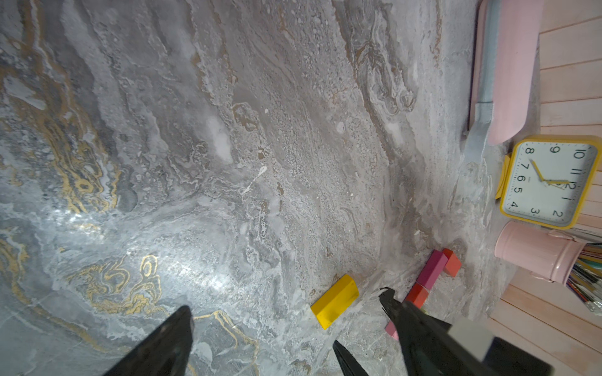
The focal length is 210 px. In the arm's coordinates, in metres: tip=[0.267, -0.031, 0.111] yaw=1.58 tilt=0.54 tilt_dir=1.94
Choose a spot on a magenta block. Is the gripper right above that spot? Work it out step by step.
Magenta block: at (432, 269)
Spot straight below the gripper: (238, 225)
Offset right in the picture ~ 0.304 m
Offset up in the picture ~ -0.136 m
Picture right, in the arm's axes = (cos(yaw), sin(yaw)) = (cos(1.58), sin(1.58)) = (-0.009, 1.000)
Picture up, in the arm's axes = (-sin(yaw), cos(yaw)) = (-1.000, -0.009)
Move = offset right * picture right + offset up * picture up = 0.304 * (-0.009, 1.000) + (-0.136) * (-1.000, -0.009) = (0.133, 0.305) m
Target = tip + move = (0.267, -0.031) + (0.133, 0.305) = (0.400, 0.274) m
Distance to move = sqrt(0.133**2 + 0.305**2) = 0.333 m
Lined up (within 0.02 m)? 0.333 >= 0.02, so no
